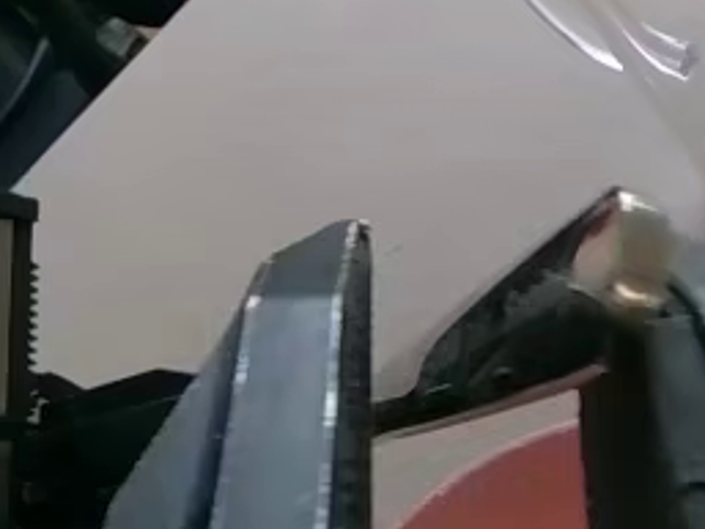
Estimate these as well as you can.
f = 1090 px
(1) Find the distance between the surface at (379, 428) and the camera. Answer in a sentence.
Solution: Measured from the camera, the surface at (379, 428) is 4 in away.
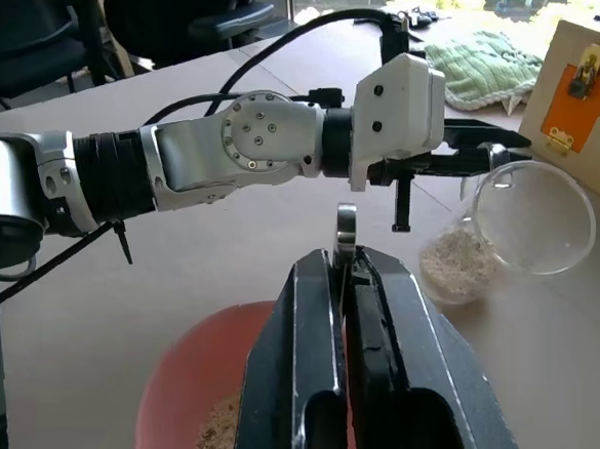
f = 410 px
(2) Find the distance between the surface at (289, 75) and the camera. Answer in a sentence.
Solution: Measured from the camera, the surface at (289, 75) is 24 in away.
